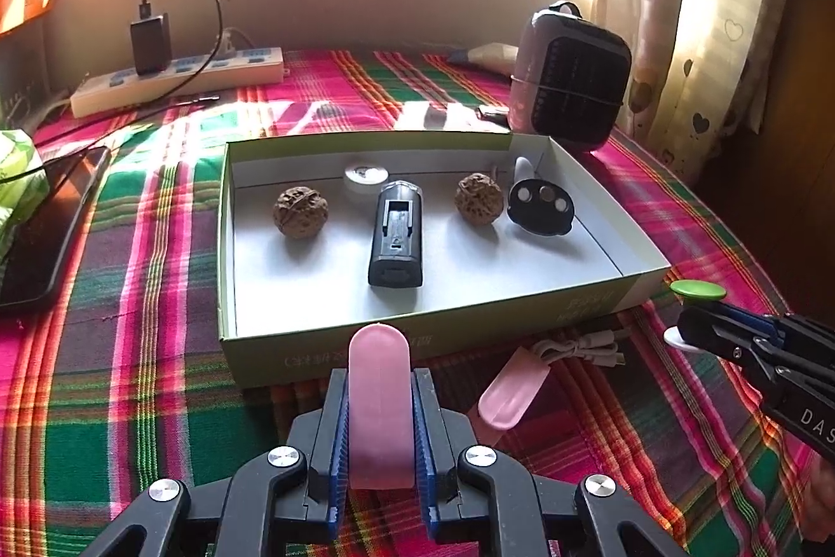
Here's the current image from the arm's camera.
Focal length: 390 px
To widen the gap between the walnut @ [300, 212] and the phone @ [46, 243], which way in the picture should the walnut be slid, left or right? right
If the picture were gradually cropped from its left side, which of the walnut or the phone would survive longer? the walnut
